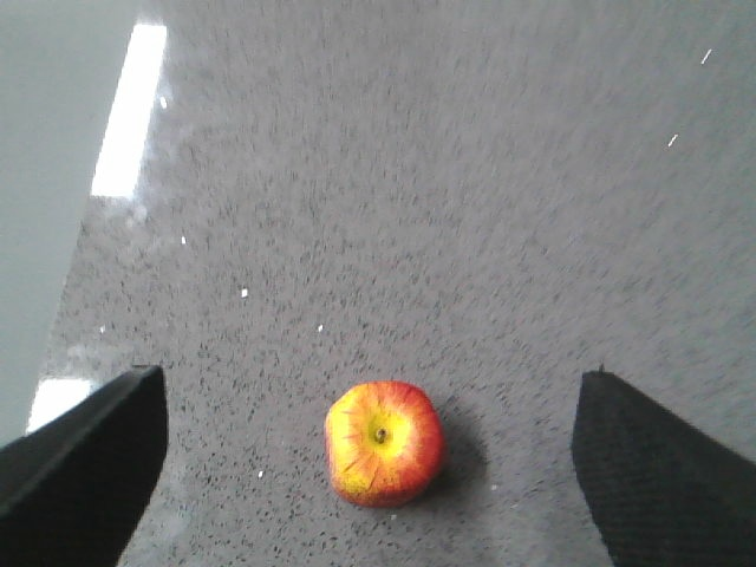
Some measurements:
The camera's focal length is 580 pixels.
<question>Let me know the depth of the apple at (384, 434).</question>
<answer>approximately 317 millimeters</answer>
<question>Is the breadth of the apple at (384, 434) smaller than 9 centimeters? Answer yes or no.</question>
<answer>yes</answer>
